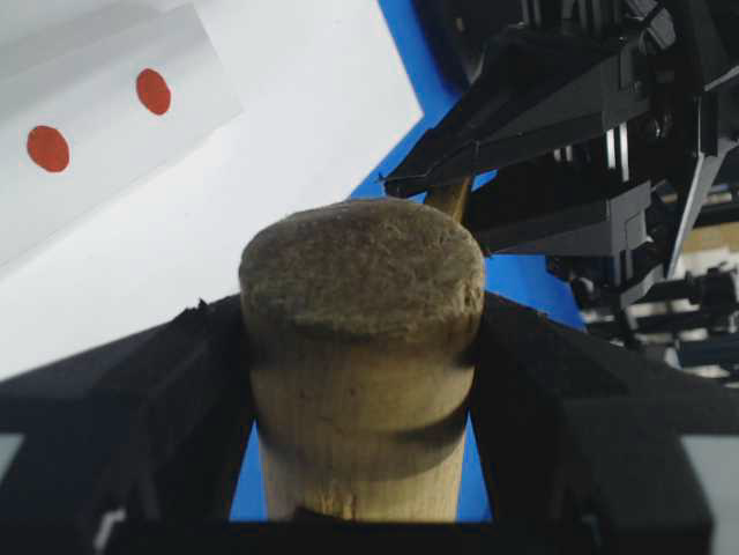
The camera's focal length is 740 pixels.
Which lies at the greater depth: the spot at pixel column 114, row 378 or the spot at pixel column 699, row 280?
the spot at pixel column 699, row 280

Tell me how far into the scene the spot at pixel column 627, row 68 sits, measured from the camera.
20.9 centimeters

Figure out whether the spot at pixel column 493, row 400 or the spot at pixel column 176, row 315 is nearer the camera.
the spot at pixel column 493, row 400

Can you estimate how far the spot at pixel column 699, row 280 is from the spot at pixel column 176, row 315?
64.2 centimeters

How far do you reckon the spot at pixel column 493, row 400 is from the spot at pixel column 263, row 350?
3.6 centimeters

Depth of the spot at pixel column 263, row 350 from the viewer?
11.8 centimeters

